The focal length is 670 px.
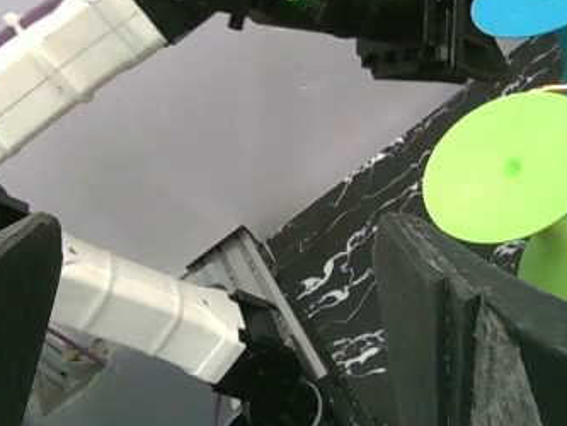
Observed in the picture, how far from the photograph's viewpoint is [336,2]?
402 millimetres

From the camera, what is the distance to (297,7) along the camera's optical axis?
1.294ft

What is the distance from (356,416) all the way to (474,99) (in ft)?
1.382

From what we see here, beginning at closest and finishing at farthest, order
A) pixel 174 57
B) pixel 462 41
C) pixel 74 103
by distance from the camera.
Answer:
pixel 74 103
pixel 462 41
pixel 174 57

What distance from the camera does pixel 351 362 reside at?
2.216 ft

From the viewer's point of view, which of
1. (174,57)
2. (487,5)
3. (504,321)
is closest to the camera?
(504,321)

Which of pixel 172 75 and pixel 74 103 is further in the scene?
pixel 172 75

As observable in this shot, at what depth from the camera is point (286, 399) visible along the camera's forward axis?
58.6 cm

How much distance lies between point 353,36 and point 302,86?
39.0cm

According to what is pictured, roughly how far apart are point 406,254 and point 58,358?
0.835m

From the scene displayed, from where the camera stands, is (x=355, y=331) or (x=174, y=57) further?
(x=174, y=57)

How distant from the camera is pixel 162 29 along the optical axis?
0.380m

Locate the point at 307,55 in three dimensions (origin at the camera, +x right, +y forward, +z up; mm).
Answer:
(29, 803, 192)

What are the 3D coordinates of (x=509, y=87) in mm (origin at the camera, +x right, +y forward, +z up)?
(275, 814, 153)

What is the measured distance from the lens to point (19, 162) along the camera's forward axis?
75.7 centimetres

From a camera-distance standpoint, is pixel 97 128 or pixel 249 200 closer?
pixel 97 128

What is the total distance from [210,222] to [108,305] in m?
0.394

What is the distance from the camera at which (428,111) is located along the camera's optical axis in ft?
2.866

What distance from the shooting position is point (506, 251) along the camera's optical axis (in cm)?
66.3

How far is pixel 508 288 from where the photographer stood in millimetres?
100

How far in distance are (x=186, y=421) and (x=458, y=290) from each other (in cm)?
68.7

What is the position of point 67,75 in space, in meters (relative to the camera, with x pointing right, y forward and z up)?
(-0.128, 0.385, 0.081)

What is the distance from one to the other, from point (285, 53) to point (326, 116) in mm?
105
